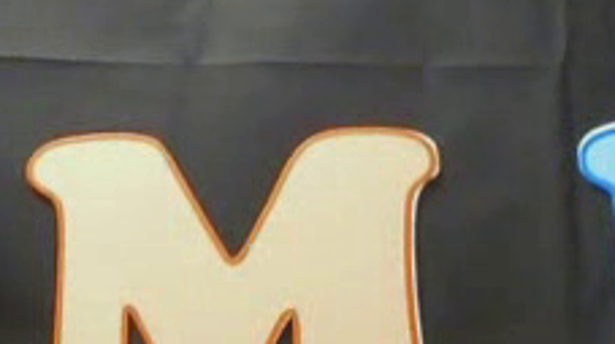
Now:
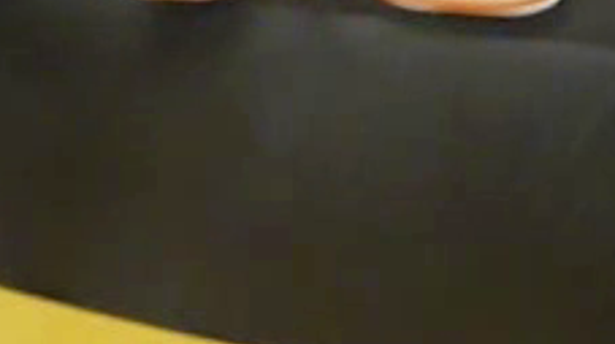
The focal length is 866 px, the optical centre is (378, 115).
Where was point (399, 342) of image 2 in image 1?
out of view
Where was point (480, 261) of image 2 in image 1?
out of view
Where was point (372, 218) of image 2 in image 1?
out of view
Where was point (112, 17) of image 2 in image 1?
out of view
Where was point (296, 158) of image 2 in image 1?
out of view
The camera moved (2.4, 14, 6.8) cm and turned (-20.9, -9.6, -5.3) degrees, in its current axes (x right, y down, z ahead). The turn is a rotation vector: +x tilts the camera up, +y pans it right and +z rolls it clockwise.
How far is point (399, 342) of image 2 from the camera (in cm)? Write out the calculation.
In image 1: out of view, so can't triangulate
Depth by eye ≈ 67.8 cm
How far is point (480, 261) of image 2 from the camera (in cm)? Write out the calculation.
In image 1: out of view, so can't triangulate
Depth by eye ≈ 65.6 cm
